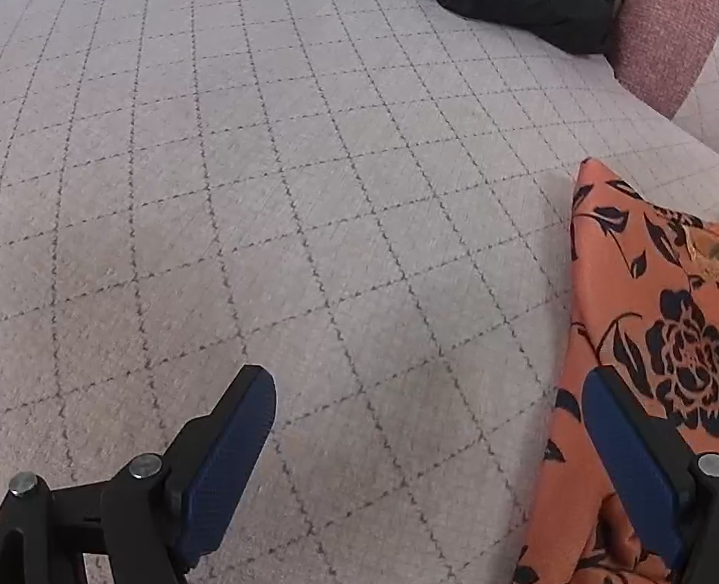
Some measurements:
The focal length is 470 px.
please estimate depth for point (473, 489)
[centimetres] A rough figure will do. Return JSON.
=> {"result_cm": 15}
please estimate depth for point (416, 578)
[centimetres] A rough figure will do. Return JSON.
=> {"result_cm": 13}
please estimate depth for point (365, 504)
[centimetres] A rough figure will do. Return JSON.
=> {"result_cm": 14}
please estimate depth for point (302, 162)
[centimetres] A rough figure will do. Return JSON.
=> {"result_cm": 21}
